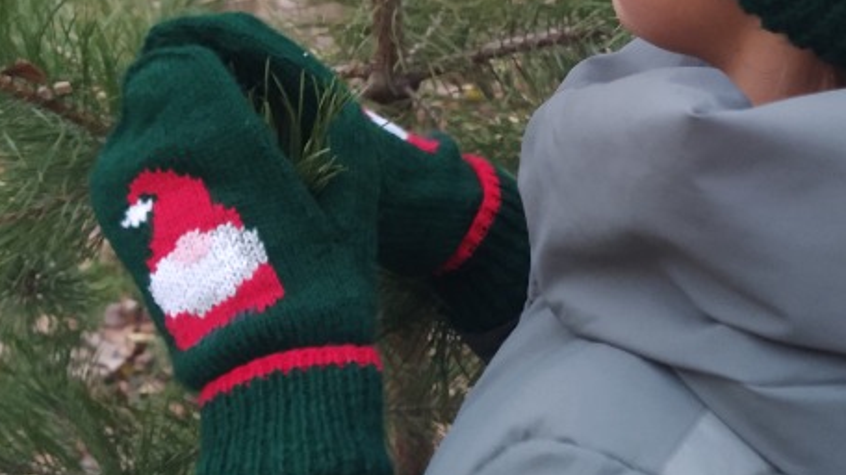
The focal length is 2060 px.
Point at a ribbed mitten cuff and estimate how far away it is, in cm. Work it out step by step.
Pixel: (295, 425)
Opposite edges: (199, 446), (383, 409)
Apparent size = √((383 - 199)² + (446 - 409)²) = 188 px
Physical size ≈ 8.2 cm
Depth = focal length × physical size / apparent size = 2060 × 8.2 / 188 = 89.9 cm
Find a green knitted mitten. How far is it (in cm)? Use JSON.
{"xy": [247, 281], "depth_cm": 90.2}
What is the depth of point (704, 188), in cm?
79.1
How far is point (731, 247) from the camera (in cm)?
78.6
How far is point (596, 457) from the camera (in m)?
0.791
